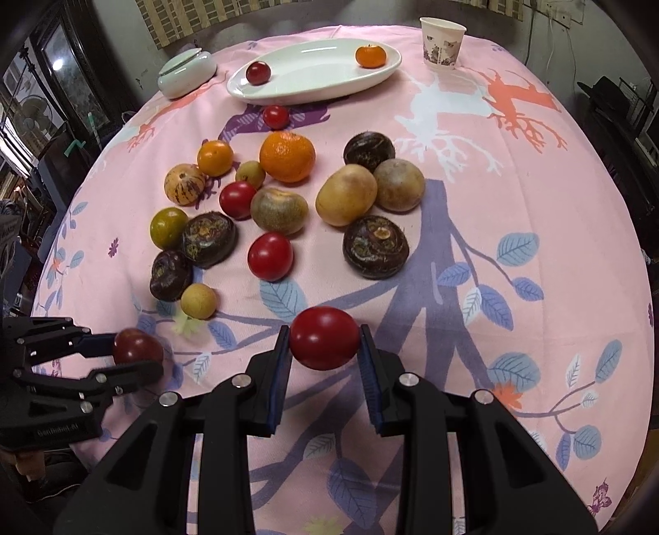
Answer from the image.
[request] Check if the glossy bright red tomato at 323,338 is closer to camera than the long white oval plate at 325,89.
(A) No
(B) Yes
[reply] (B) Yes
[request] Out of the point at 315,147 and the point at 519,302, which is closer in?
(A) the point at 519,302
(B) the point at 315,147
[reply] (A) the point at 519,302
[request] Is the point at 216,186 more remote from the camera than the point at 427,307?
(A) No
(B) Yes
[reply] (B) Yes
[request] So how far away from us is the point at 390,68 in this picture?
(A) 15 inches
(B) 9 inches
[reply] (B) 9 inches
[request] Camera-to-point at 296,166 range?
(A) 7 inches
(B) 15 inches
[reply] (A) 7 inches
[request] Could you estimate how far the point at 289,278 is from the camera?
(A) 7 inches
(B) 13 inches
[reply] (A) 7 inches
